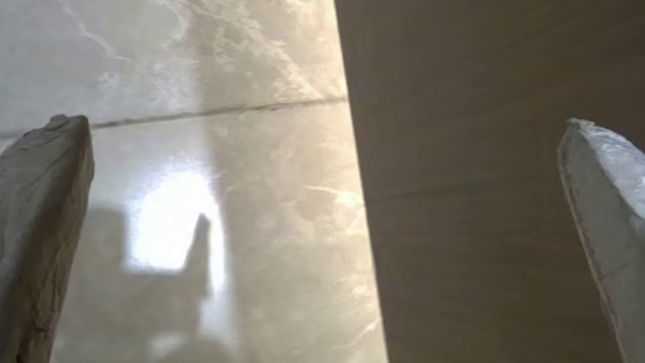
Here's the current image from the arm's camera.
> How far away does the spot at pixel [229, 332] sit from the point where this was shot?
21.6 in.
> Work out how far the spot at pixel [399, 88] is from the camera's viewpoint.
13.6 in.
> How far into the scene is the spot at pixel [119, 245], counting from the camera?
21.1 in.
